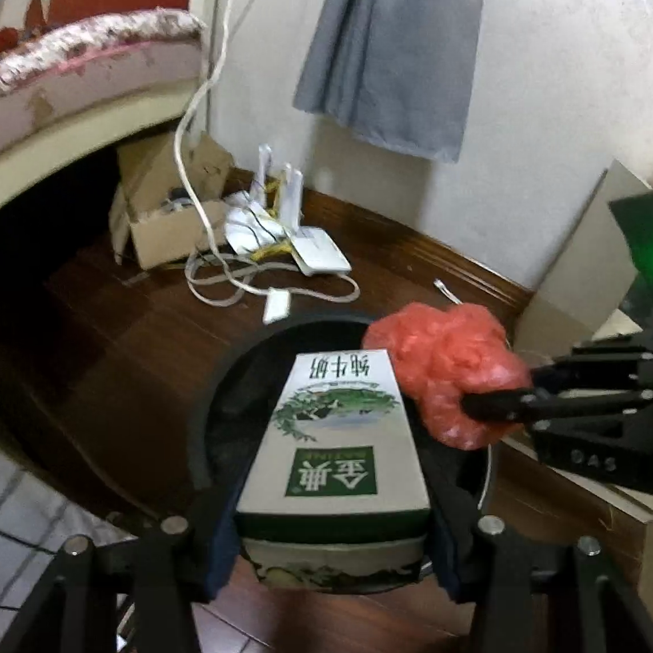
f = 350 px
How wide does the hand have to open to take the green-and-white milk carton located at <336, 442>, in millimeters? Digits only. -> 51
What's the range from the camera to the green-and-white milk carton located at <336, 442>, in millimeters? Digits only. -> 113
